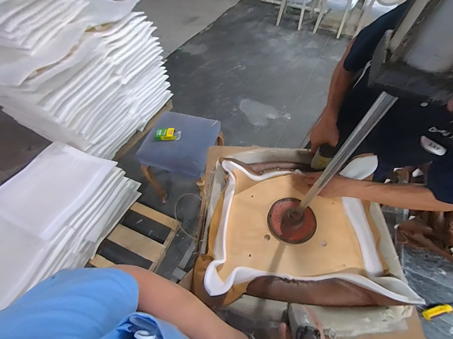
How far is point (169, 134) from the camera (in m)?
1.338
